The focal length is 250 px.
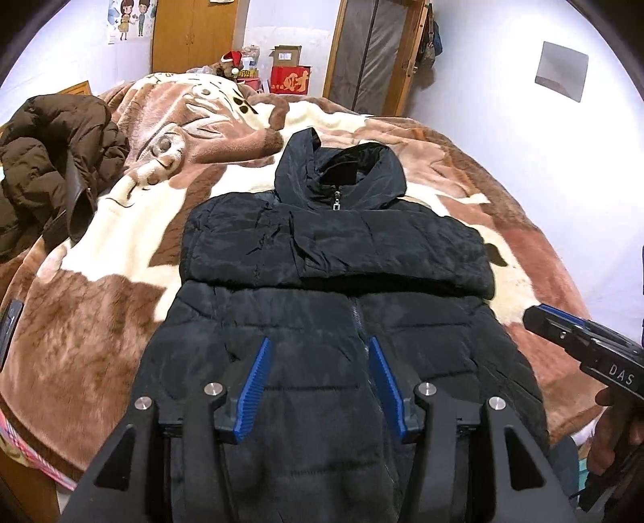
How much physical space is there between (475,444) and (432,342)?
24.6 cm

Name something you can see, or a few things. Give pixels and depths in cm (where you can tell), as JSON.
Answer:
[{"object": "black hooded puffer jacket", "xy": [335, 257], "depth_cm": 32.4}, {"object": "brown puffer coat", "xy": [52, 160]}, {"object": "wardrobe", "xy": [192, 33]}]

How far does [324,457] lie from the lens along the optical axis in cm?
17.8

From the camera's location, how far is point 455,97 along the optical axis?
1.488 metres

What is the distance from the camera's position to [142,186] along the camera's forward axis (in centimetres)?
45.0

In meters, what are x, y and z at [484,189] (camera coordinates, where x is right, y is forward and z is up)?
(0.531, 0.626, 0.277)

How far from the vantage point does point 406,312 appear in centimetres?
31.0

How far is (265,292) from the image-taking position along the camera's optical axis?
0.301 metres

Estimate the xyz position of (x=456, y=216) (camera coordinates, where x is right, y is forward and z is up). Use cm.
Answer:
(33.9, 52.9, 14.6)

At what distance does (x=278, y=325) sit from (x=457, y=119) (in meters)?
2.223

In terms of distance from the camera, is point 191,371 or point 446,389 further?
point 446,389

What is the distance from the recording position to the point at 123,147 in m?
0.439

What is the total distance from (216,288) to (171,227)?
210 mm

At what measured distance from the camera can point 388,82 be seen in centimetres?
231.8

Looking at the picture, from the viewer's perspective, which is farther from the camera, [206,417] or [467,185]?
[467,185]

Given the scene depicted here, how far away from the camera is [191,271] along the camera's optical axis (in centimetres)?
29.7

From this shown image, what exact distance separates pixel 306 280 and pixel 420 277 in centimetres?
15.4

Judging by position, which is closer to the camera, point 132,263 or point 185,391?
point 185,391
